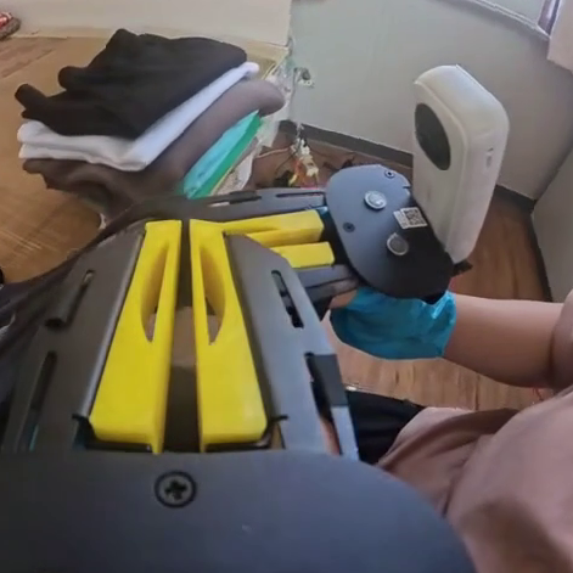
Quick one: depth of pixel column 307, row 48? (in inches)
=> About 67 in.
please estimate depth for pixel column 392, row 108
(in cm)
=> About 193 cm.
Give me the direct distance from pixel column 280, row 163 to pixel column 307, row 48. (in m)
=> About 0.73 m.
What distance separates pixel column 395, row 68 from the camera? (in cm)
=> About 171 cm.
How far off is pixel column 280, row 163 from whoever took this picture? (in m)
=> About 2.07 m.
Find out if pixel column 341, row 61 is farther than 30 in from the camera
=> Yes.
